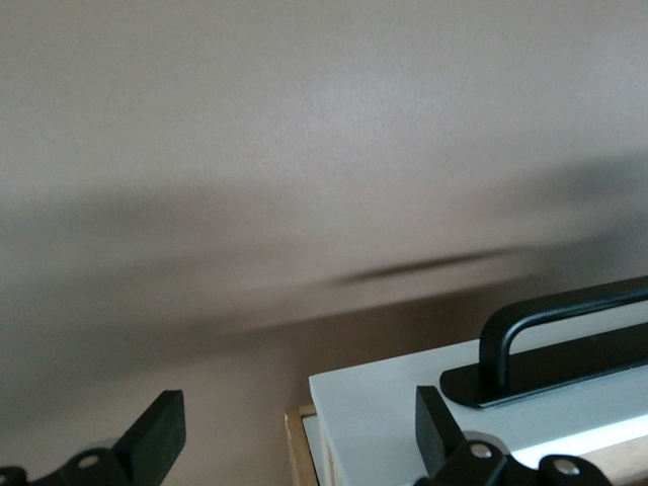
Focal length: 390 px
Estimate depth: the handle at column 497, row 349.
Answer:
The depth is 17.6 cm.
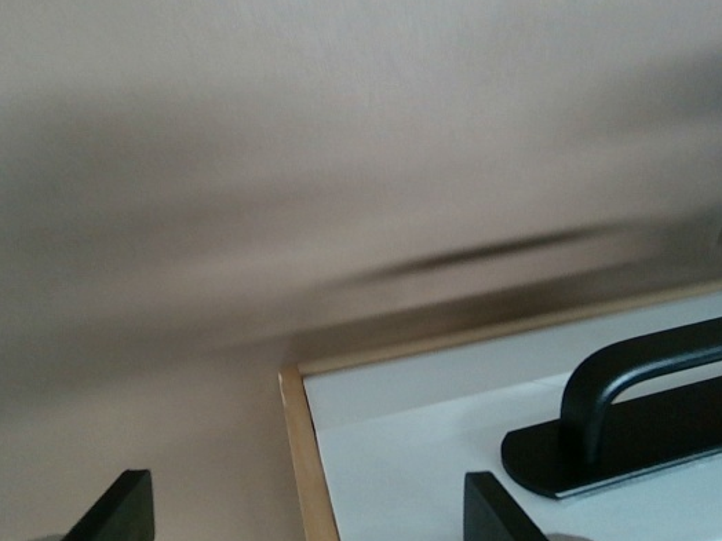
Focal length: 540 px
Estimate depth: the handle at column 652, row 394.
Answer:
The depth is 25.1 cm.
